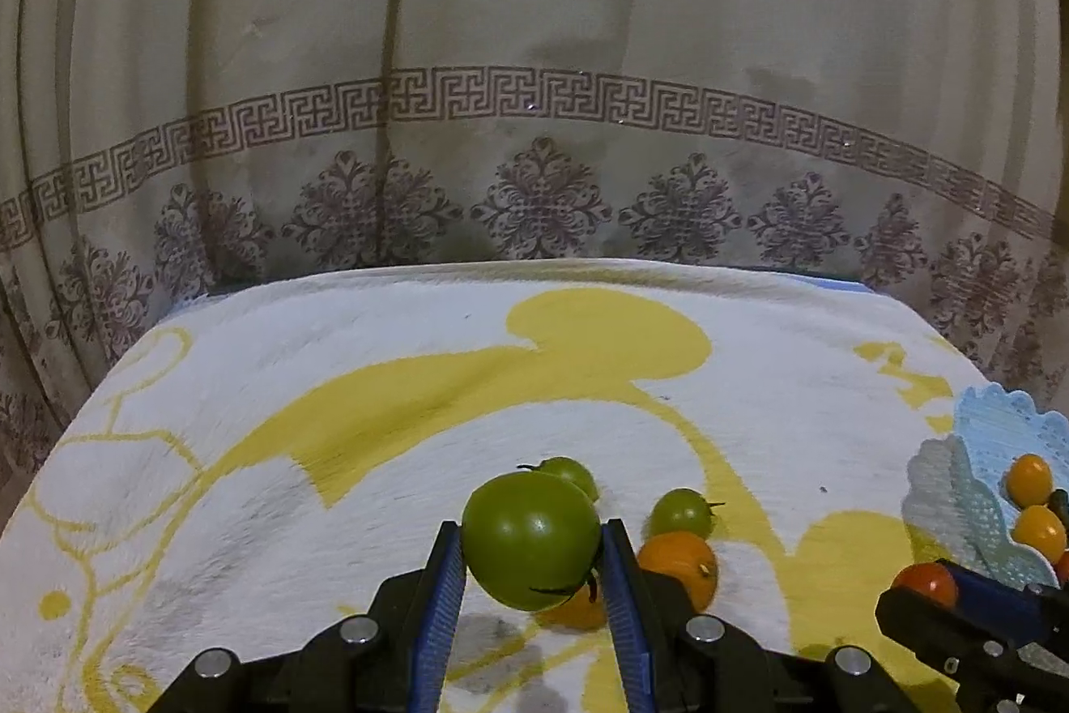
At what distance from the camera does the orange fruit @ (679, 554) appear, in centimetres? Answer: About 18.7 centimetres
how wide is the large green tomato @ (530, 532), more than 4.8 centimetres? Answer: No
